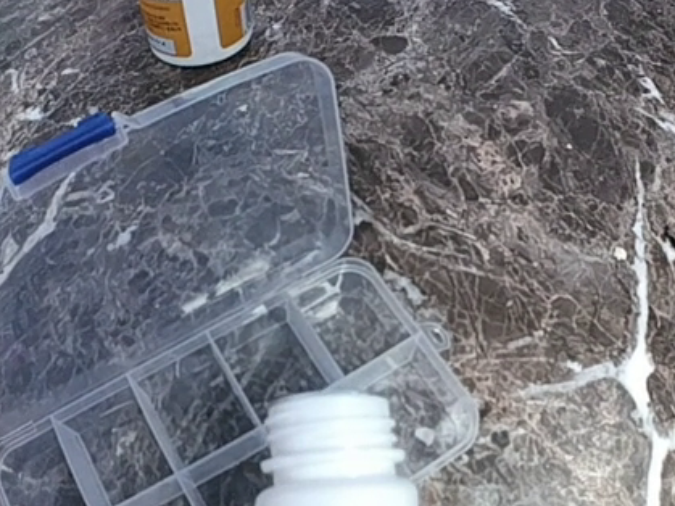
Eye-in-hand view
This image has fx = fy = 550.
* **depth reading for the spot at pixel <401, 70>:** 238mm
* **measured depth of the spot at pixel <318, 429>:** 85mm
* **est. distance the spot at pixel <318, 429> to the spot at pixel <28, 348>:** 92mm
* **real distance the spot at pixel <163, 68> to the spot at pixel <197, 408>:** 159mm
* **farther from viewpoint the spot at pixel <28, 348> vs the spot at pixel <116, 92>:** The spot at pixel <116, 92>
